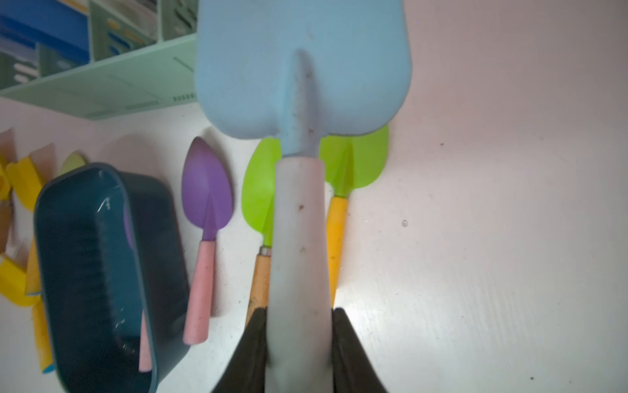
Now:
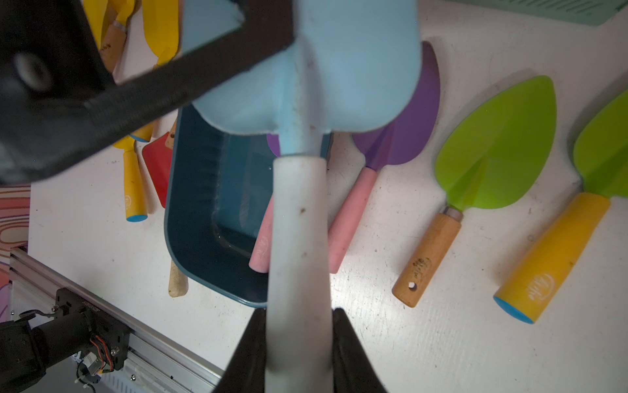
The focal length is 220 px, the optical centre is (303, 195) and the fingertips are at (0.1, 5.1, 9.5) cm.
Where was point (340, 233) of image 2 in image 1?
[192, 306]
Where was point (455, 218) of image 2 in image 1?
[265, 255]
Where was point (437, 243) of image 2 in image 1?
[257, 281]
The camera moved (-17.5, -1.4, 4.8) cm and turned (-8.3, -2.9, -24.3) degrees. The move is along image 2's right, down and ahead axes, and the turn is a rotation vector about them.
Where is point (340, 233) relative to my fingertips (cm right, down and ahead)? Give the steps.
Same point in image 1: (192, 306)
Lens distortion: small
Without the rotation = (192, 306) rotated by (8.3, 2.9, 24.3) degrees = (183, 219)
Shift in x = 183 - 340 = -157 px
Pixels from centre = 183 - 303 = -120 px
Depth = (focal length * move right - pixels from centre * move ahead) / shift = (220 * (-17.5) - (-120) * 4.8) / (-157) = (-3850 - (-576)) / (-157) = -3274 / (-157) = 20.9 cm
Right of the camera ~ 3.5 cm
Down from the camera ~ 3.3 cm
Offset = (right, down, depth) - fingertips = (3.5, 3.3, 20.9) - (0.1, 5.1, 9.5) = (3.4, -1.8, 11.4) cm
Would closing now pinch that exact spot? no
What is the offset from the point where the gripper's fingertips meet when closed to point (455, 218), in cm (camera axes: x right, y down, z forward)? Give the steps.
Same point in image 1: (265, 255)
Lens distortion: small
Without the rotation = (265, 255) rotated by (8.3, 2.9, 24.3) degrees = (263, 205)
Shift in x = 263 - 455 = -192 px
Pixels from centre = 263 - 303 = -40 px
Depth = (focal length * move right - pixels from centre * move ahead) / shift = (220 * (-17.5) - (-40) * 4.8) / (-192) = (-3850 - (-192)) / (-192) = -3658 / (-192) = 19.1 cm
Right of the camera ~ 13.2 cm
Down from the camera ~ 1.8 cm
Offset = (right, down, depth) - fingertips = (13.2, 1.8, 19.1) - (0.1, 5.1, 9.5) = (13.1, -3.3, 9.6) cm
Would closing now pinch that exact spot? no
